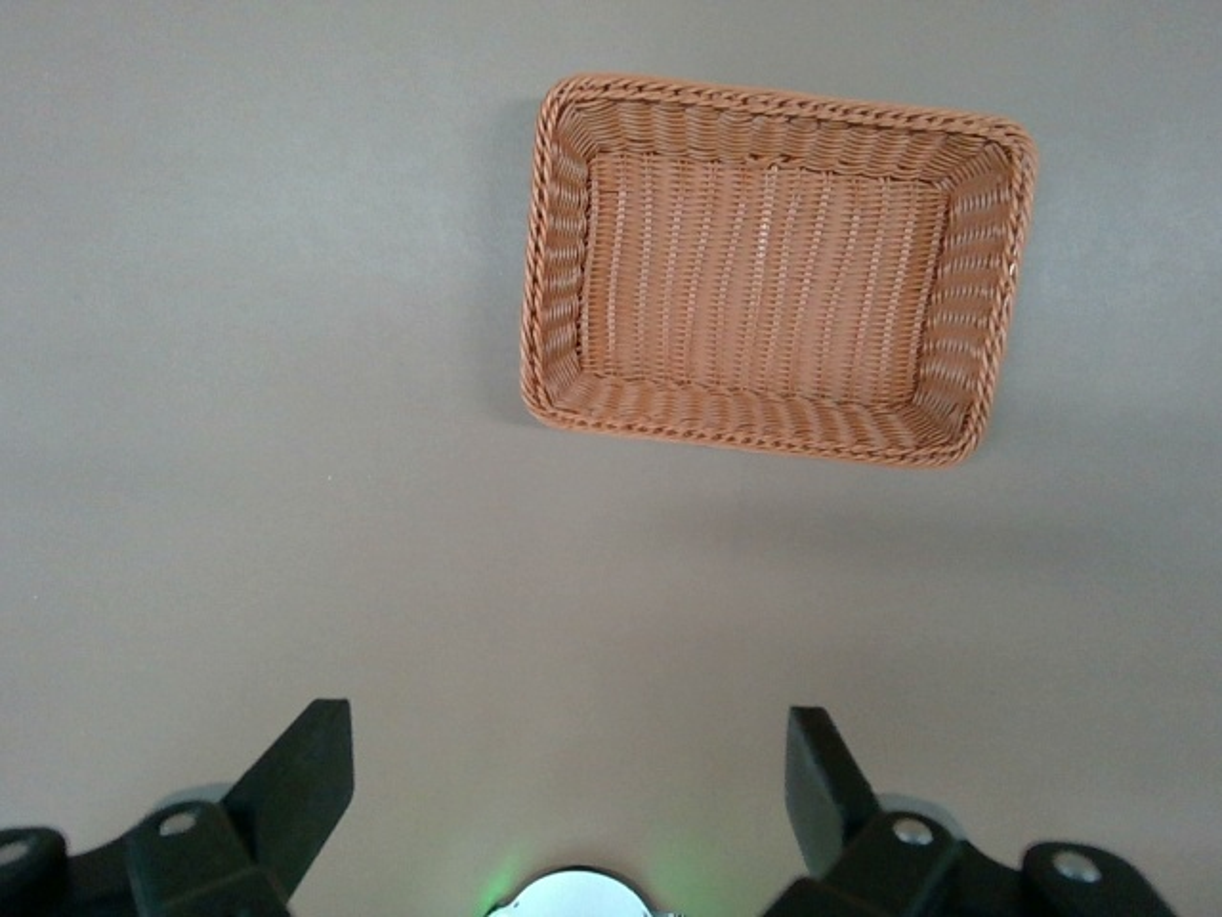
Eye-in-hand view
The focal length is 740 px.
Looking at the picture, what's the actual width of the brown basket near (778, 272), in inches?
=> 13.5 in
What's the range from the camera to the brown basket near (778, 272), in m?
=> 0.579 m
